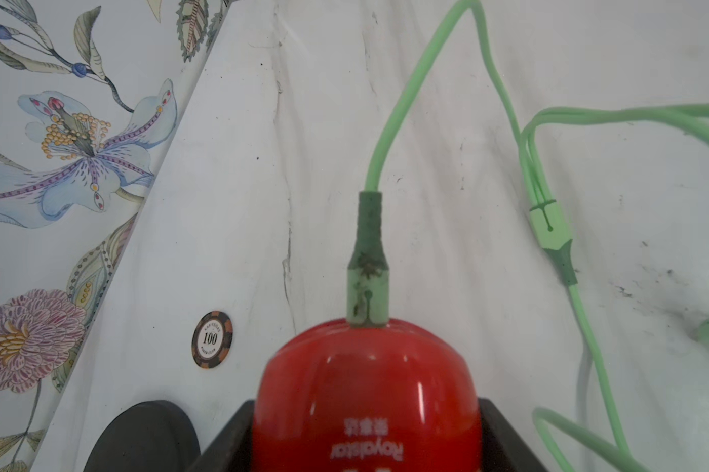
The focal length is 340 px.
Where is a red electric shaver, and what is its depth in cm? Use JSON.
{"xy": [364, 394], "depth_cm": 6.7}
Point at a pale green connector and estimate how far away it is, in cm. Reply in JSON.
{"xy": [366, 278], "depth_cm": 7.9}
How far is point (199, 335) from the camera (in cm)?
27.0
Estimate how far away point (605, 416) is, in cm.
15.1
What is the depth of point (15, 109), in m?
0.306
